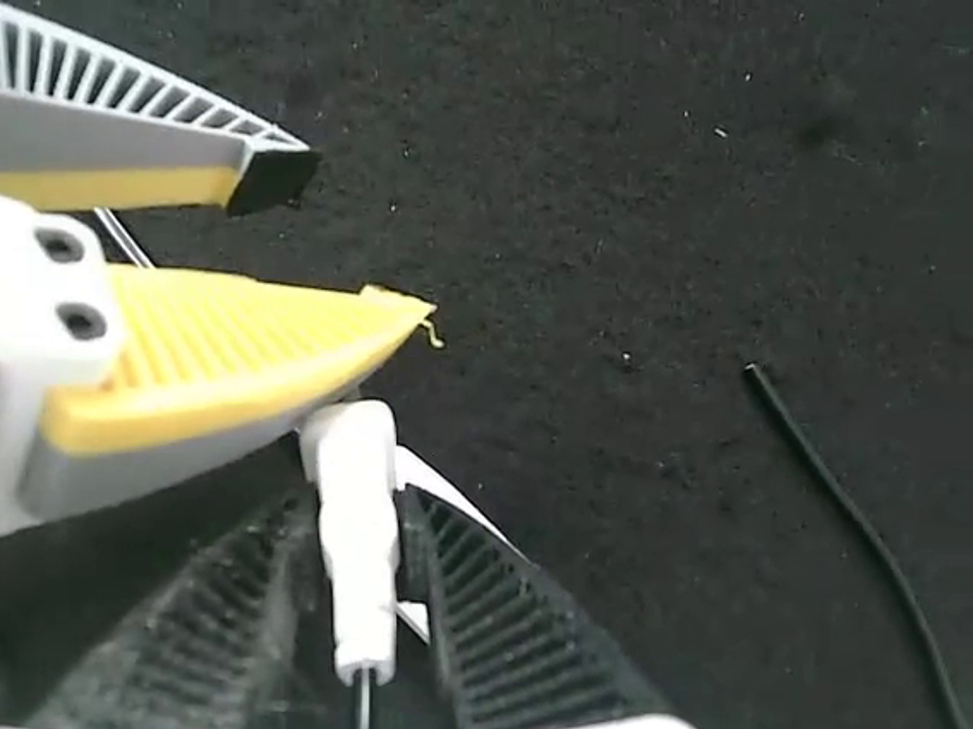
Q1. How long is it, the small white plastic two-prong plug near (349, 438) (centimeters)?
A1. 4.1 cm

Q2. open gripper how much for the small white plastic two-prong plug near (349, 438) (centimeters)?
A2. 1.1 cm

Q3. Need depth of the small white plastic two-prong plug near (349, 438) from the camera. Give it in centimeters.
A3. 12.0 cm

